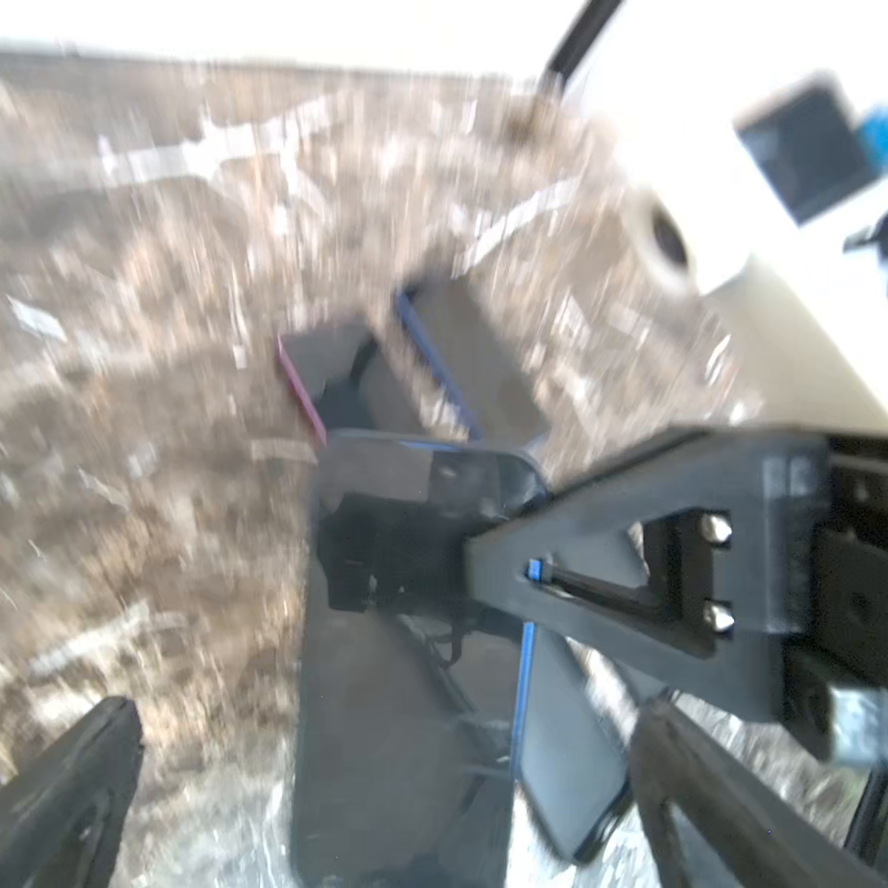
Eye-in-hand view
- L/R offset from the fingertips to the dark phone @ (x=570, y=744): 0.110 m to the right
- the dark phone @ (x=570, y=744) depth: 0.288 m
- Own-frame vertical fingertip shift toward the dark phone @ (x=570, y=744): down
